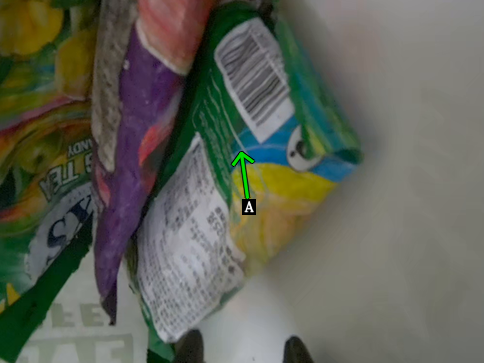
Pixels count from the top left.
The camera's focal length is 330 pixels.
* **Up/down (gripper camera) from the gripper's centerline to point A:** Up
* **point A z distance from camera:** 8.9 cm
